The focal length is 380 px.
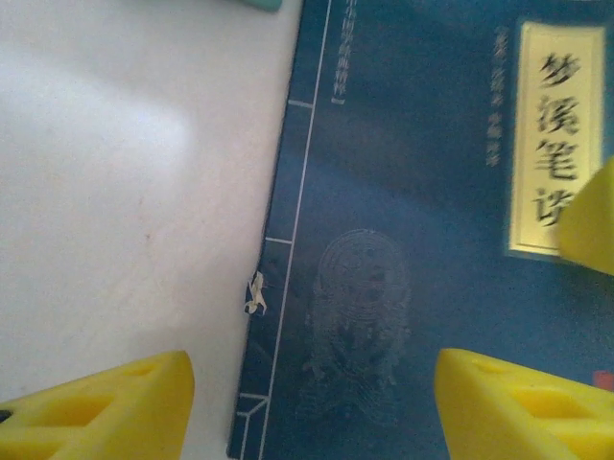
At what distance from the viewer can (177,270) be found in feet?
0.408

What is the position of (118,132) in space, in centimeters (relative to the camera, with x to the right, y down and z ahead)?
(-6.4, -3.2, 12.7)

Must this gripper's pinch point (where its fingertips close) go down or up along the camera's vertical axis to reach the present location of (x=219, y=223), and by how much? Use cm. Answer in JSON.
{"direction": "up", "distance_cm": 3.6}

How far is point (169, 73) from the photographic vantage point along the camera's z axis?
133 millimetres

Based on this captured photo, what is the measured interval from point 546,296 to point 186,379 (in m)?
0.120

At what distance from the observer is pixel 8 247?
0.115 m

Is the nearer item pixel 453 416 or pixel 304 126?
pixel 453 416

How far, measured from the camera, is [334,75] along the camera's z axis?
0.448ft

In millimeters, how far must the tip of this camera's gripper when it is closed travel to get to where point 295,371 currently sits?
29

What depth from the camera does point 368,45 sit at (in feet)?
0.463

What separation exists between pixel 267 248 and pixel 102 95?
77mm

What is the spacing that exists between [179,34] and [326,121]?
6.2 cm

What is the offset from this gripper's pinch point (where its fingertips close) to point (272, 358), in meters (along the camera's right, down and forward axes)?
(-0.013, 0.007, 0.026)

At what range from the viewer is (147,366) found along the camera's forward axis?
0.269 feet

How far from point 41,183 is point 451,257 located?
138mm

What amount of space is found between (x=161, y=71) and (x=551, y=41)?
14.9 centimetres

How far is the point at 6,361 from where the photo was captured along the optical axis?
0.111 meters

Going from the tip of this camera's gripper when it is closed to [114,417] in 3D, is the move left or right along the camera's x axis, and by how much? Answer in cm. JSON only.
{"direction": "left", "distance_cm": 3.4}

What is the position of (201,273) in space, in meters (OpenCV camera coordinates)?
(-0.035, 0.015, 0.126)

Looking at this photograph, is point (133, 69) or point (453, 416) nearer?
point (453, 416)

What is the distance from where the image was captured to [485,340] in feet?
0.416

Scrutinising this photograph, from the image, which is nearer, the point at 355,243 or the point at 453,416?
the point at 453,416

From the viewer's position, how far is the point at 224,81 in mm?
137

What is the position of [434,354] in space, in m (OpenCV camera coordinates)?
(0.042, 0.042, 0.125)

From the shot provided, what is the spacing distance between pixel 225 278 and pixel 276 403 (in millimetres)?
43
